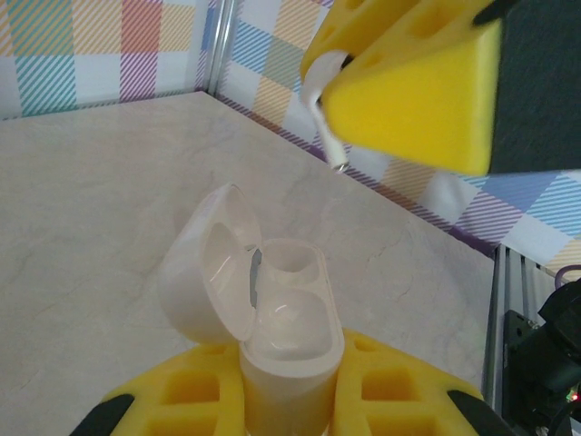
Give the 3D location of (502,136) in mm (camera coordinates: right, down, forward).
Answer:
(46, -17, 75)

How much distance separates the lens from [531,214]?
0.652 m

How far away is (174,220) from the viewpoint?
45.5 centimetres

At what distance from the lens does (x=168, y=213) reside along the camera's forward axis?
460 millimetres

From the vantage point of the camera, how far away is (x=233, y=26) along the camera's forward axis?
795 mm

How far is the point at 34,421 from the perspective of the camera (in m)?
0.247

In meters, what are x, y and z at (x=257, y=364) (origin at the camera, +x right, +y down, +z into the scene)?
(-0.005, 0.026, 0.063)

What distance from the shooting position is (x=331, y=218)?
1.883ft

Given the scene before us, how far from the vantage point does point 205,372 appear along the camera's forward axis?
0.067m

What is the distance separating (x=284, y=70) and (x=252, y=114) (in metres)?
0.137

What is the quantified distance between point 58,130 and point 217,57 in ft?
1.398

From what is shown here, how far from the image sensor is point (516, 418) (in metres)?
0.370

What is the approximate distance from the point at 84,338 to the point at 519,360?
0.475 metres

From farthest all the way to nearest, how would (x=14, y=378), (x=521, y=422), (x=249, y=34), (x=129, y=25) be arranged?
(x=249, y=34), (x=129, y=25), (x=521, y=422), (x=14, y=378)

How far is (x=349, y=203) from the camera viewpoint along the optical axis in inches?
24.81

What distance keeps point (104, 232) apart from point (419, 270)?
1.430 feet

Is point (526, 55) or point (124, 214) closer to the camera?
point (526, 55)

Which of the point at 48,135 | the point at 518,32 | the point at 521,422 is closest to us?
the point at 518,32

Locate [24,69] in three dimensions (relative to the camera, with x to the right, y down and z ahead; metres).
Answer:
(-0.380, -0.217, 0.512)

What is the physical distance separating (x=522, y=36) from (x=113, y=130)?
24.18 inches

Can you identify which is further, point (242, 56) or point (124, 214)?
point (242, 56)

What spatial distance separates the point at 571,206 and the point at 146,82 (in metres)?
0.829

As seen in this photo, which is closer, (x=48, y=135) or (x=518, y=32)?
(x=518, y=32)
